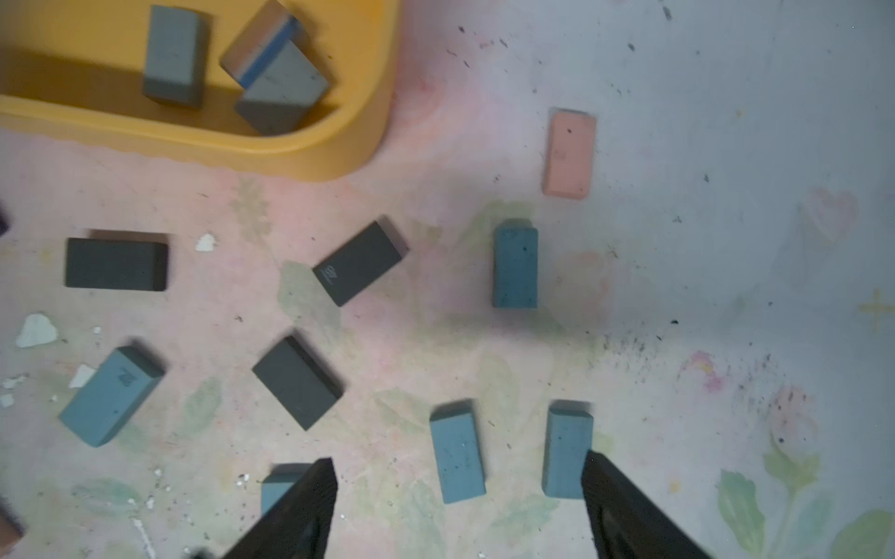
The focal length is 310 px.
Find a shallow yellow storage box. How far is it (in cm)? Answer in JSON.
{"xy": [85, 68], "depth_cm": 17.6}
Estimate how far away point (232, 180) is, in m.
0.183
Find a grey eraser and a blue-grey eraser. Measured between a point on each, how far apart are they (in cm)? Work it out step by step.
Grey eraser: pixel (290, 86), depth ~ 17.0 cm
Blue-grey eraser: pixel (104, 404), depth ~ 16.7 cm
Difference in the image plane ~ 18.7 cm
Depth difference = 17.0 - 16.7 = 0.3 cm
Straight-line distance = sqrt(difference in the image plane**2 + depth difference**2) = sqrt(18.7**2 + 0.3**2) = 18.7 cm
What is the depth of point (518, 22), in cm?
19.6
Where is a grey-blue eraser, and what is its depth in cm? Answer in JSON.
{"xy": [178, 30], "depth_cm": 16.8}
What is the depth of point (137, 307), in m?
0.178
